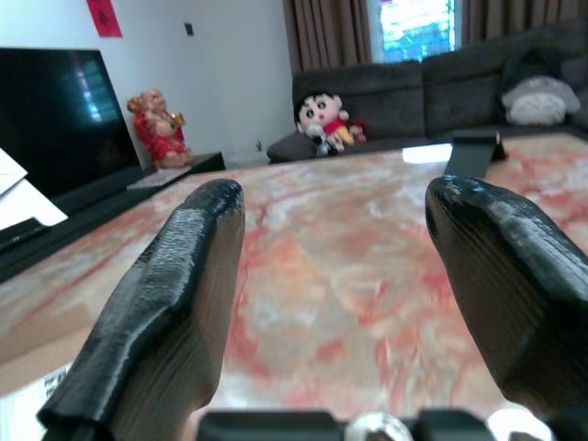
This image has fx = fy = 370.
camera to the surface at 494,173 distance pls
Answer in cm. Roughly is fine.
Roughly 57 cm.
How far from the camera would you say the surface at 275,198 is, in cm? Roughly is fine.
Roughly 65 cm.
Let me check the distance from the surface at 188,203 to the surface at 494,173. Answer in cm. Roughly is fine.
Estimated: 60 cm.
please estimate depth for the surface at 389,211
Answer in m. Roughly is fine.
0.50 m, roughly.
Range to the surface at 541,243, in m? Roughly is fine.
The surface at 541,243 sits about 0.06 m away.
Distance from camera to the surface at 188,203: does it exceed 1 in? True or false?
True
